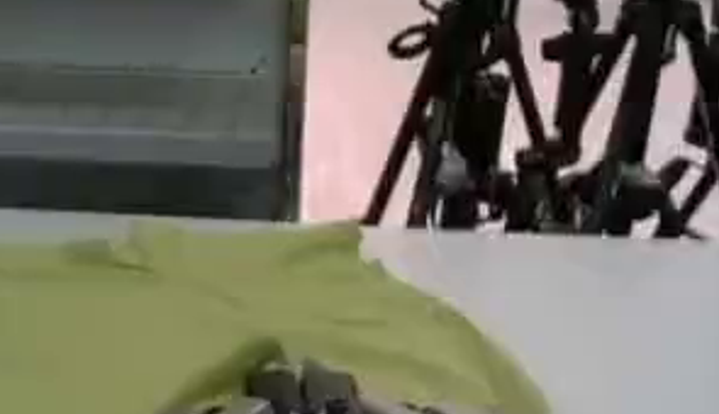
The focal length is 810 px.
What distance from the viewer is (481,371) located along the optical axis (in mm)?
384

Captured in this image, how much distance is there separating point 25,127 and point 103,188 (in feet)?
1.169

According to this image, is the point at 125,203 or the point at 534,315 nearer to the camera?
the point at 534,315

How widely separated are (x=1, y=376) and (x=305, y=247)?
0.208 meters

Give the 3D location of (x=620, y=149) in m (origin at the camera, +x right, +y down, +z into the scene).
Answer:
(0.362, -0.080, 1.174)

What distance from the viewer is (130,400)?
0.340 m

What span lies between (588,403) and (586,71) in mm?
831

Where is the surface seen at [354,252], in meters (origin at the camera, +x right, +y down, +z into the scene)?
(-0.005, 0.029, 0.514)

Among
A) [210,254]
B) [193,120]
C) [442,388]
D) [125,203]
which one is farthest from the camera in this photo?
[125,203]

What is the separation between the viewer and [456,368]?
38.5 centimetres

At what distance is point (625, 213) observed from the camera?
1197 millimetres

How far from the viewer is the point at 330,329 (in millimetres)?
412

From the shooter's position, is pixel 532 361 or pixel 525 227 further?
pixel 525 227

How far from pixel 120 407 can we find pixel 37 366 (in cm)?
5.4

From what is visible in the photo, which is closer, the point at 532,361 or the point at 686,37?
the point at 532,361

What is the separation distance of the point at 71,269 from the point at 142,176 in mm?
892

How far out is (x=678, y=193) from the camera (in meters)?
1.329

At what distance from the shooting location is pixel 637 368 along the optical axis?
0.404 metres

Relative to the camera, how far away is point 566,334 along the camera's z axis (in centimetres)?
43.1

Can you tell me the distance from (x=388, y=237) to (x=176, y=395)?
235mm

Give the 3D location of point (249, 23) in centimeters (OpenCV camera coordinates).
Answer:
(-18.0, -29.7, 129.9)

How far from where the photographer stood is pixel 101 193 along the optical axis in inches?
52.37

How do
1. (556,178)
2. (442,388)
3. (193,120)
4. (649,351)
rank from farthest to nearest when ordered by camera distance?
(556,178)
(193,120)
(649,351)
(442,388)
